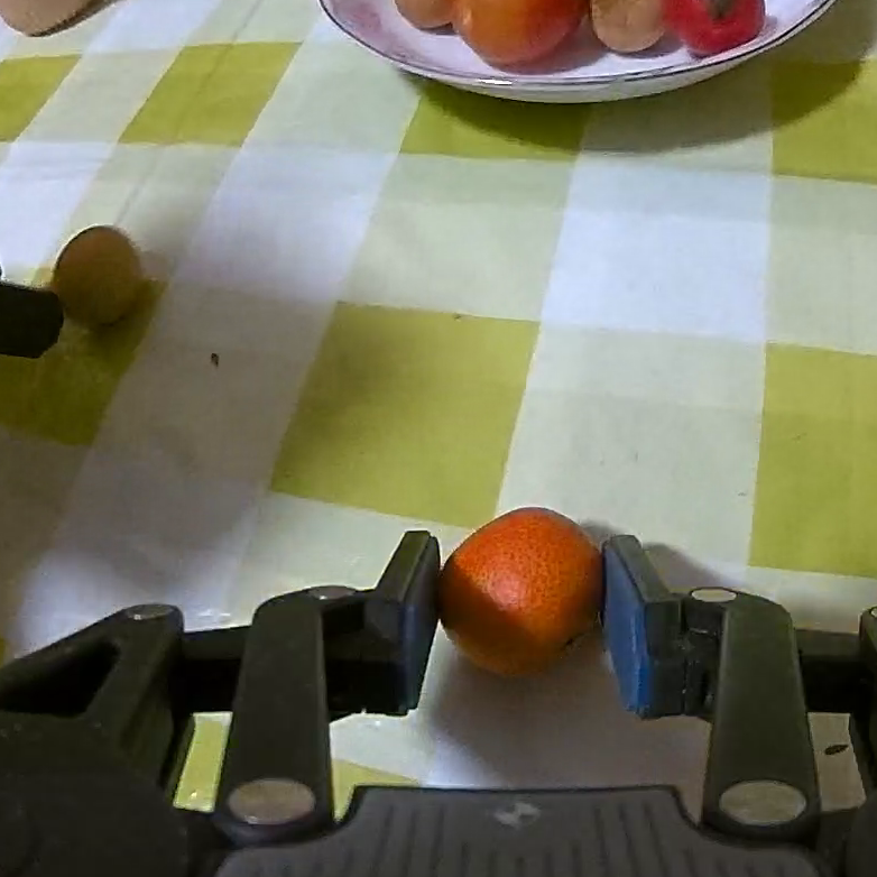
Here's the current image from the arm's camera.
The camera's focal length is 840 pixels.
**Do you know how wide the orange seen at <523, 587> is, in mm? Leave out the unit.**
29

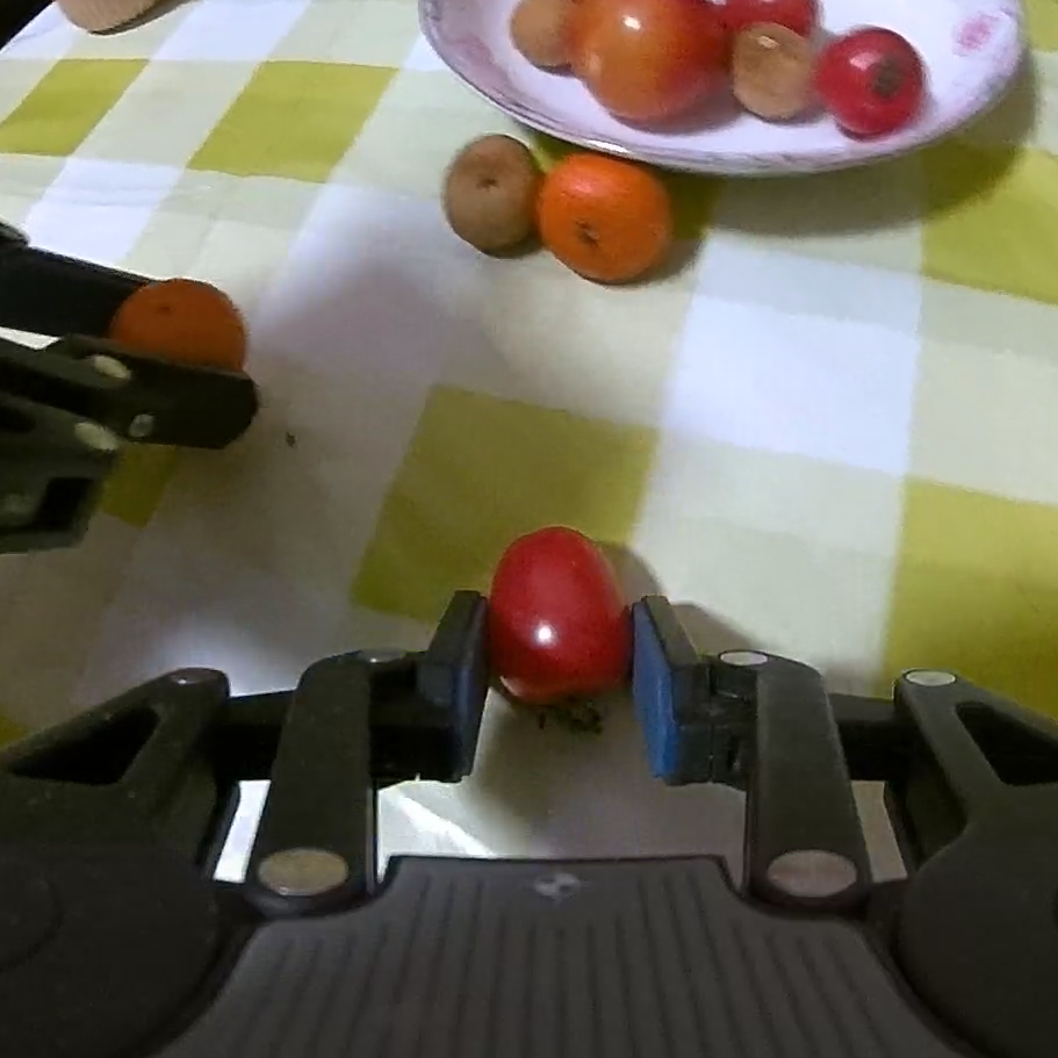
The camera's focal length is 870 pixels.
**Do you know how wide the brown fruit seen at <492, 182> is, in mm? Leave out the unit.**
24

